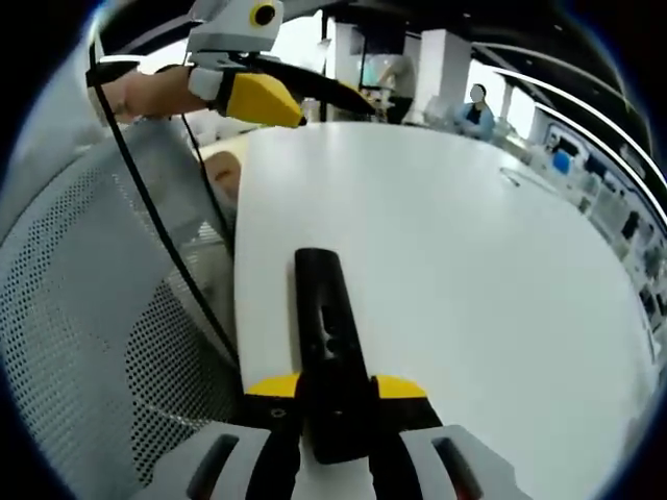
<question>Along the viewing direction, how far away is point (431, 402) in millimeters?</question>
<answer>106 millimetres</answer>
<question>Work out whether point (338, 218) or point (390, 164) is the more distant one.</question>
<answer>point (390, 164)</answer>
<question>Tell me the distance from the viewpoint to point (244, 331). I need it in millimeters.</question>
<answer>136 millimetres</answer>
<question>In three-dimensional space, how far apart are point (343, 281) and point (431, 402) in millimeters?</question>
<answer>100 millimetres</answer>
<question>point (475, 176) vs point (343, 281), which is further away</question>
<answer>point (475, 176)</answer>
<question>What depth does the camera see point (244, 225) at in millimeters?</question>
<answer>212 millimetres</answer>
